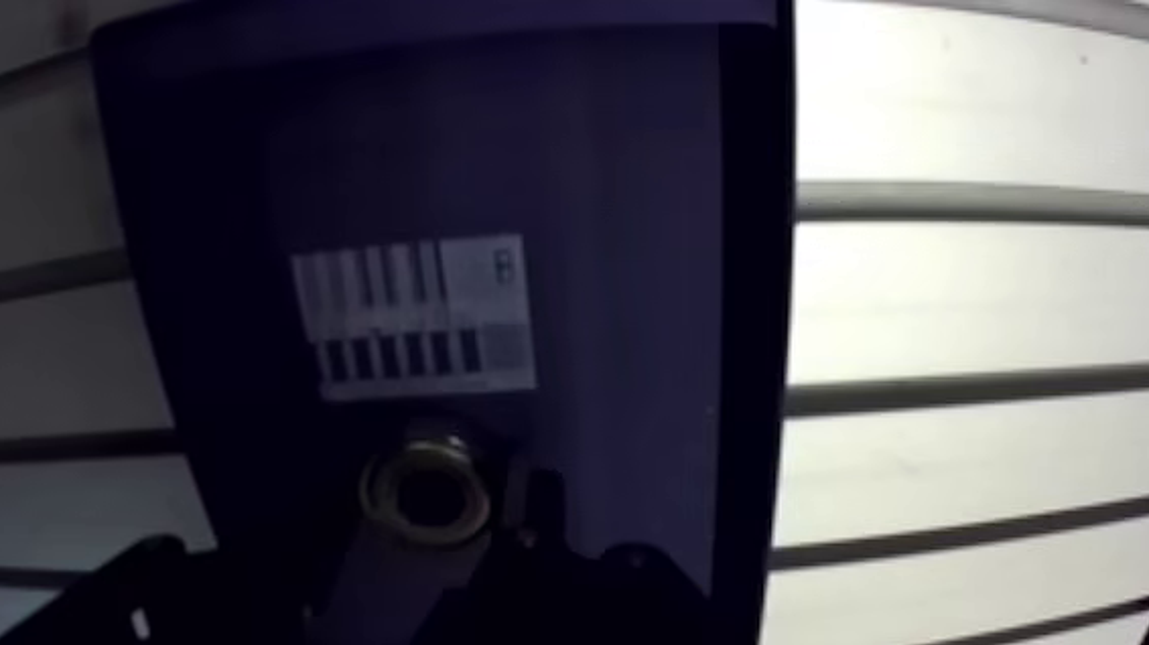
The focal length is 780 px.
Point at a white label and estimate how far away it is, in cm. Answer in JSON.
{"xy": [413, 309], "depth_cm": 16.4}
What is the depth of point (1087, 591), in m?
0.22
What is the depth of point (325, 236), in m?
0.16
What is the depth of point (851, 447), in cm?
19.1
